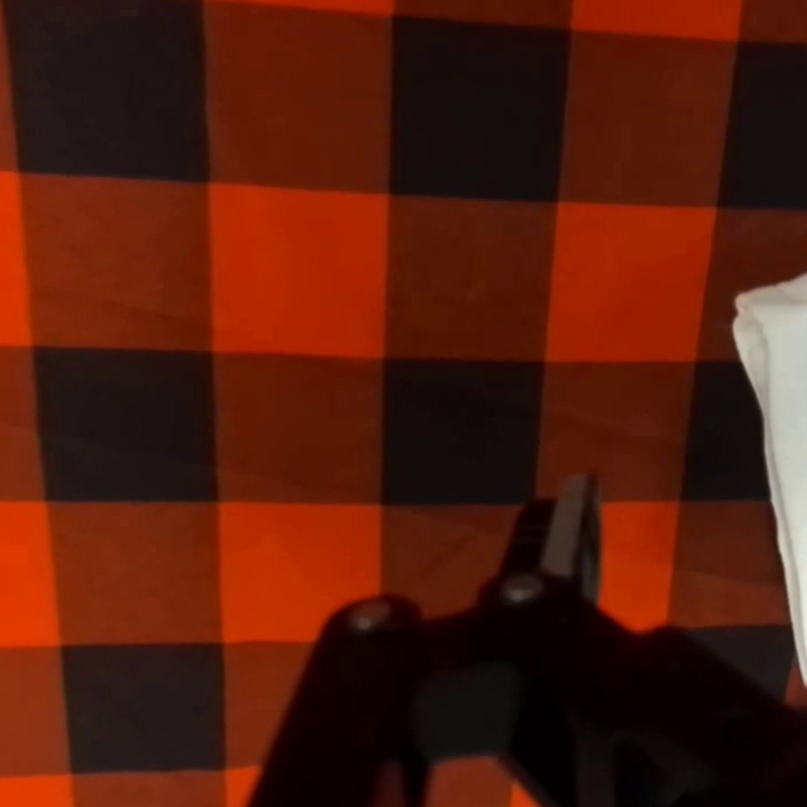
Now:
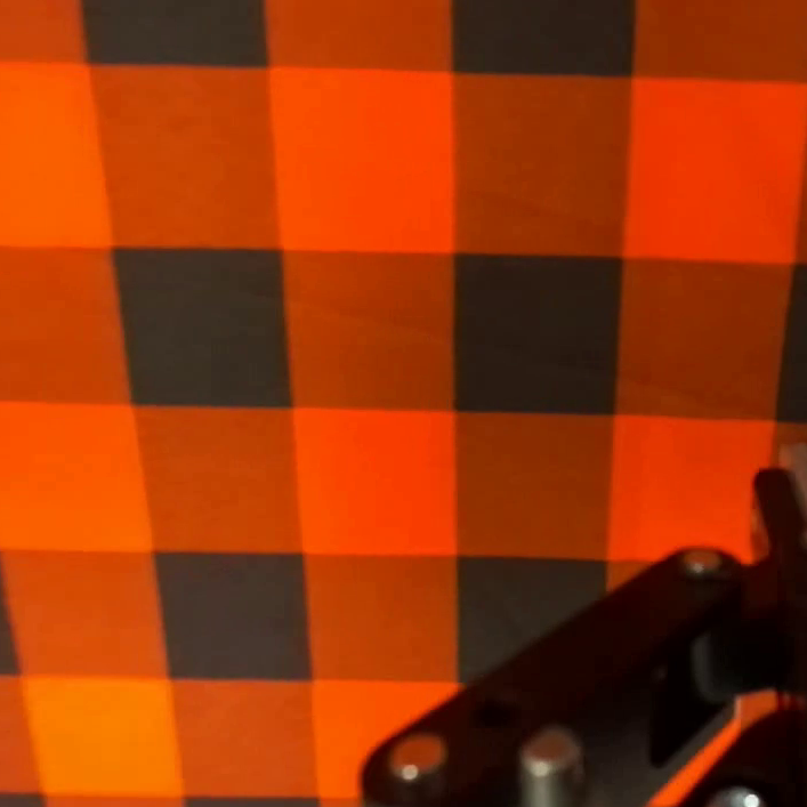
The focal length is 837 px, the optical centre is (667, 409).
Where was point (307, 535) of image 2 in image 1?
out of view
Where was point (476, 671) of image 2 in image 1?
[91, 762]
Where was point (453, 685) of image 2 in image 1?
[68, 777]
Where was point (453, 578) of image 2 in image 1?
[58, 668]
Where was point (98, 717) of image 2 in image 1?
out of view
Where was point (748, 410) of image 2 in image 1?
[353, 494]
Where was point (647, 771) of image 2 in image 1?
on the gripper
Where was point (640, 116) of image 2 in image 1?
[220, 220]
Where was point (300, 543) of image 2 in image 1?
out of view
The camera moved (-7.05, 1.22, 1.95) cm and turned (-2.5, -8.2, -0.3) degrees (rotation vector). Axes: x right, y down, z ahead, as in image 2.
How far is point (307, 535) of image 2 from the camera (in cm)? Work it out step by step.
Match in image 1: out of view, so can't triangulate
Depth by eye ~ 22.3 cm
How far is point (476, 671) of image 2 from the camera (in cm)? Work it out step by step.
Match in image 1: (91, 762)
Lens distortion: small
Corrected for the turn = (91, 762) rotated by (2.5, 8.2, 0.3) degrees = (259, 691)
Shift in x = 259 - 476 = -217 px
Pixels from centre = 259 - 667 = -408 px
Depth = (focal length * move right - pixels from centre * move ahead) / shift = (837 * (-7.05) - (-408) * 1.95) / (-217) = (-5900.85 - (-795.6)) / (-217) = -5105.25 / (-217) = 23.5 cm
